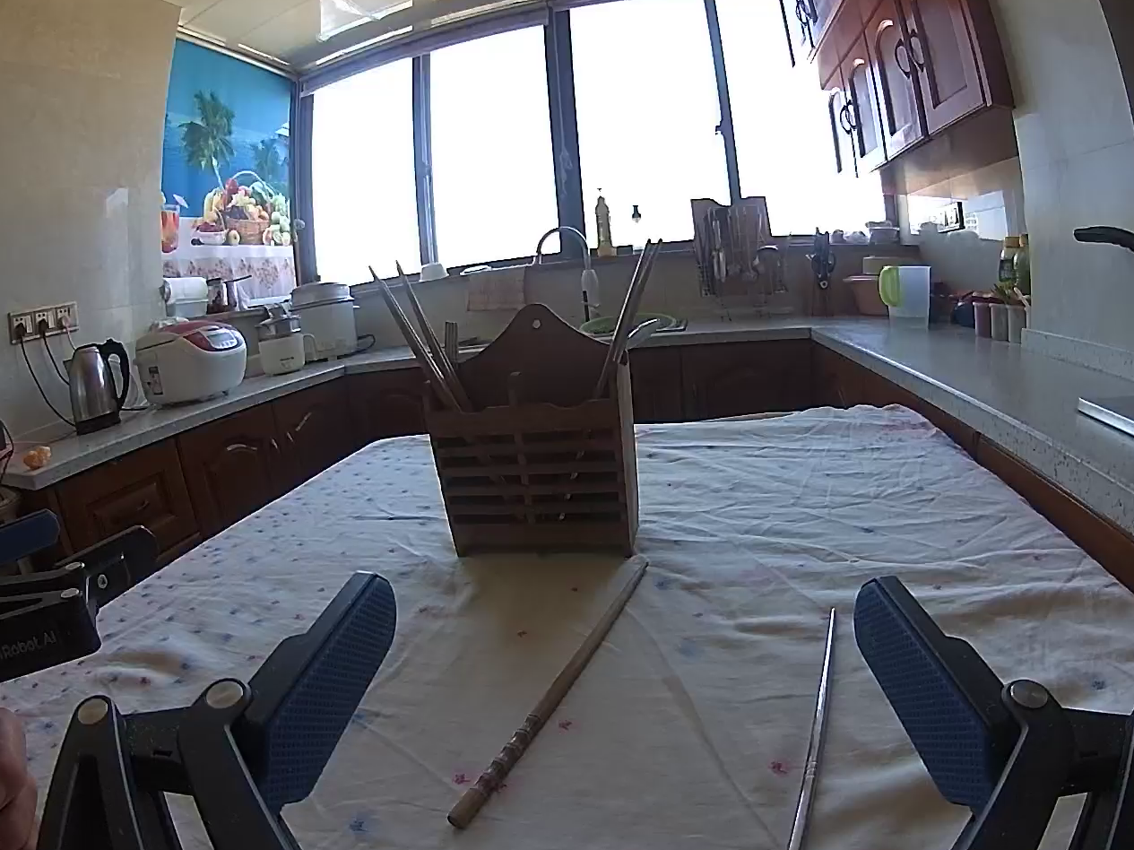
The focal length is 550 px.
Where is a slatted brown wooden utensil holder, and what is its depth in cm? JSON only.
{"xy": [540, 470], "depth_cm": 39.0}
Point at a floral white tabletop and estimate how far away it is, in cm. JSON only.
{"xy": [834, 518], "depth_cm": 41.5}
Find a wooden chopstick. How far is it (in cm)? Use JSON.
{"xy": [551, 694], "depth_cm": 24.7}
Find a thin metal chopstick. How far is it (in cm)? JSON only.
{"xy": [809, 769], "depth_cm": 18.3}
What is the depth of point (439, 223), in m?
2.238
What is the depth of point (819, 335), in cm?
130.2
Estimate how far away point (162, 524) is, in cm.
87.5
